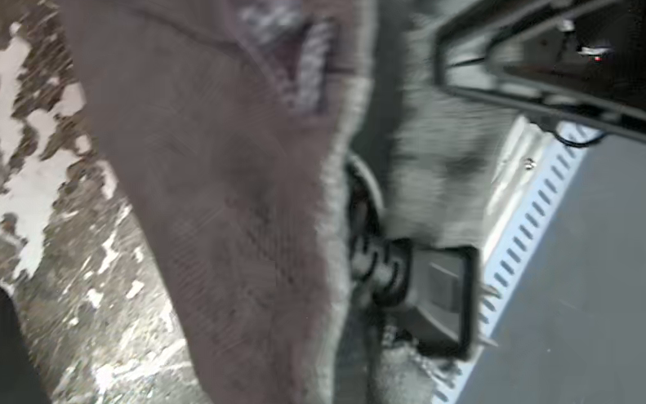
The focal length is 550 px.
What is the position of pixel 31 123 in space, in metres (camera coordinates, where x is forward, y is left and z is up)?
(0.290, 0.162, 0.041)

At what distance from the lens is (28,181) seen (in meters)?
0.295

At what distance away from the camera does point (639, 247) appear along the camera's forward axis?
21.79 inches

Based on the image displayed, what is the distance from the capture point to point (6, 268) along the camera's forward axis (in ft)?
0.976

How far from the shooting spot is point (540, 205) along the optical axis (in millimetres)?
483

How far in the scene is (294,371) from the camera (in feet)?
0.289

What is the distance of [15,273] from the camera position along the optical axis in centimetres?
30.0

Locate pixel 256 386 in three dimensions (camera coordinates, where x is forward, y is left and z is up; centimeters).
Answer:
(9.2, 1.1, -2.7)

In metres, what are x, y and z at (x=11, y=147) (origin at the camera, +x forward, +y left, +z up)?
(0.287, 0.171, 0.029)

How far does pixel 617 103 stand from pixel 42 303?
29.6 cm

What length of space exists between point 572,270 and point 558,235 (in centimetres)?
3.7

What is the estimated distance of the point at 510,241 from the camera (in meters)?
0.472

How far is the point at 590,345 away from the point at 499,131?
440 mm

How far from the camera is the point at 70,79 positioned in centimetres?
29.5

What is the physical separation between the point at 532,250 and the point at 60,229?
0.370 metres

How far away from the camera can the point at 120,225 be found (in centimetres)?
32.3
